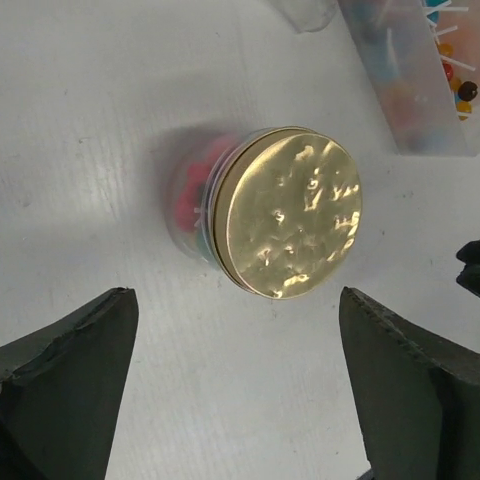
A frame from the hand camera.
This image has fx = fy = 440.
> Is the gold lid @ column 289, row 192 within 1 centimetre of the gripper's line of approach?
no
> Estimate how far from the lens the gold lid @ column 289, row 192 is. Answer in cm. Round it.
about 21 centimetres
